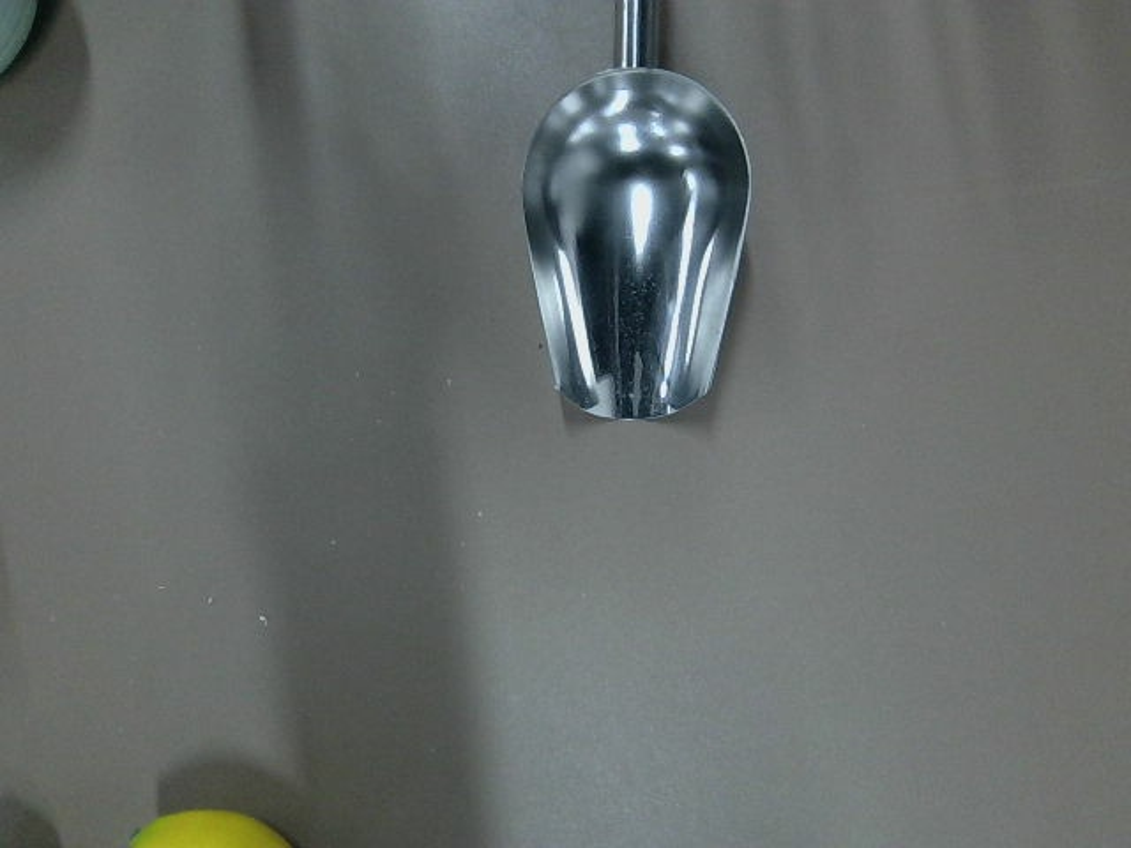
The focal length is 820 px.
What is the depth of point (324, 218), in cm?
38.8
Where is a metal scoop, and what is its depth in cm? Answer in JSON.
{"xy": [637, 248], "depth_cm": 35.2}
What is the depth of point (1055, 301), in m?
0.375
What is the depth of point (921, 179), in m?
0.378
